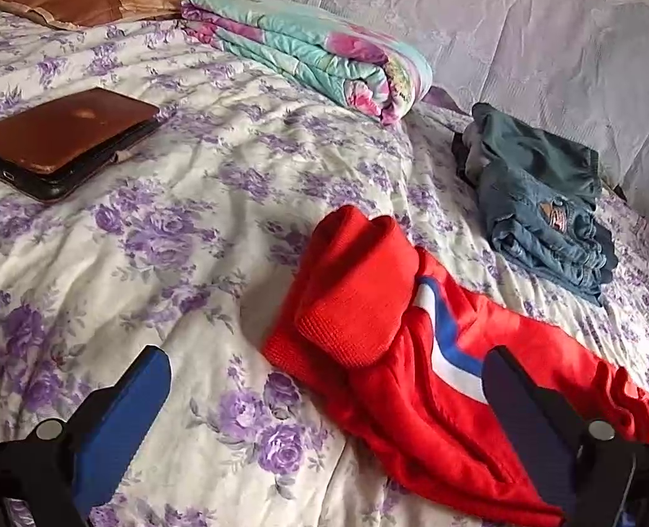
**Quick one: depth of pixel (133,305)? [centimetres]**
approximately 14.7 cm

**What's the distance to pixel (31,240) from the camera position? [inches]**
approximately 5.4 in

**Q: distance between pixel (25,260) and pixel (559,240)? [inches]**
approximately 19.6 in

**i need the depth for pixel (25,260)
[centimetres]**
approximately 13.0 cm

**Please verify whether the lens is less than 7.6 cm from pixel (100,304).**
nope

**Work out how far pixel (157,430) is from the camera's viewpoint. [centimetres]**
approximately 11.7 cm

